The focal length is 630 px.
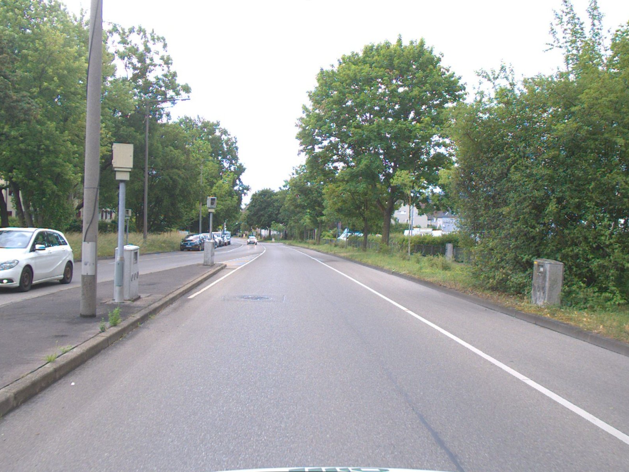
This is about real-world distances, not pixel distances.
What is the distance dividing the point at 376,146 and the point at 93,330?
31046 millimetres

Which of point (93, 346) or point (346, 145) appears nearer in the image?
point (93, 346)

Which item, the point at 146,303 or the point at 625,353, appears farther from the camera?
the point at 146,303

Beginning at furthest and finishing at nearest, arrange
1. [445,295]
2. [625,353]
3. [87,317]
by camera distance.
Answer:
[445,295] → [87,317] → [625,353]

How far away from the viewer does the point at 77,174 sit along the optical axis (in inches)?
1353

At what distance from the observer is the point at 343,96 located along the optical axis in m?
40.1

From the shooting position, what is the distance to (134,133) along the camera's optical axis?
158 feet

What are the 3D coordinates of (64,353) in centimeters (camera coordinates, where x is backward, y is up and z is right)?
(-713, -127, -282)

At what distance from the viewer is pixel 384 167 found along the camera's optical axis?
37774 mm

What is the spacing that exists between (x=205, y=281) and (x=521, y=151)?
9868mm

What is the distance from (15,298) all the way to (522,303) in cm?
1094

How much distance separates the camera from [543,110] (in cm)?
1440

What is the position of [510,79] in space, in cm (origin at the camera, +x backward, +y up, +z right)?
(-1435, 337, 441)

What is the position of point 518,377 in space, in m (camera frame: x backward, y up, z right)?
(-7.10, -1.49, 2.26)

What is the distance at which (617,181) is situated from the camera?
12.7 metres

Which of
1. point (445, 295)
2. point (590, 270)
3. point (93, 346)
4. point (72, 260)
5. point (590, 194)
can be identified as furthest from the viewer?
point (72, 260)

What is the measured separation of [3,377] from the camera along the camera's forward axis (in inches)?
236

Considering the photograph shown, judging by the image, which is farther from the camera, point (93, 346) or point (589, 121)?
point (589, 121)

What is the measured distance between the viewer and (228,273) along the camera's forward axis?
2341cm

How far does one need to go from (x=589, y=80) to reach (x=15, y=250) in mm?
14432

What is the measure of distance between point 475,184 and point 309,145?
28491 mm

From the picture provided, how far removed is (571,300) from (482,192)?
152 inches

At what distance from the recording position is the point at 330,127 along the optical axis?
40.0 meters
